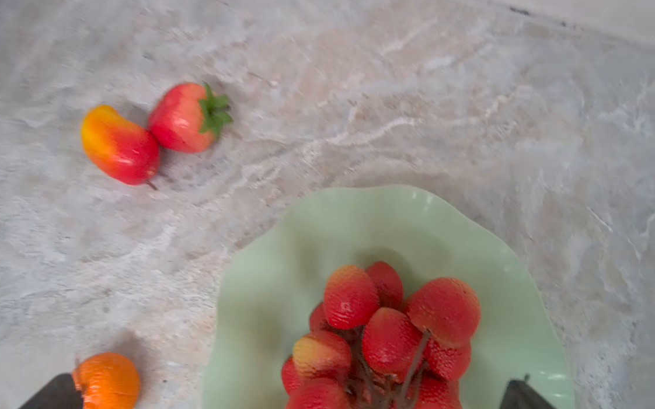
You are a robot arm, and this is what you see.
<question>How far into the scene is the stem at [384, 401], counting from the camera, in inches? A rough figure will do. Answer in JSON.</question>
<answer>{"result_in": 9}</answer>
<question>How far into the scene is pixel [248, 405], counting from the camera, in inches? A rough figure will do. Answer in JSON.</question>
<answer>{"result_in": 10}</answer>
<question>How far into the scene is pixel [582, 199], counting from the camera, in inches? A rough figure will do. Answer in JSON.</question>
<answer>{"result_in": 14}</answer>
<question>How far into the scene is pixel [332, 36], counting from the camera, in inches? A rough figure will do. Answer in JSON.</question>
<answer>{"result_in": 16}</answer>
<question>How far into the scene is pixel [85, 26], counting from the camera, in inches? A rough figure will do. Answer in JSON.</question>
<answer>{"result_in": 16}</answer>
<question>How far into the scene is pixel [424, 74], counting from the camera, in inches? A rough figure will do. Answer in JSON.</question>
<answer>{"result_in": 16}</answer>
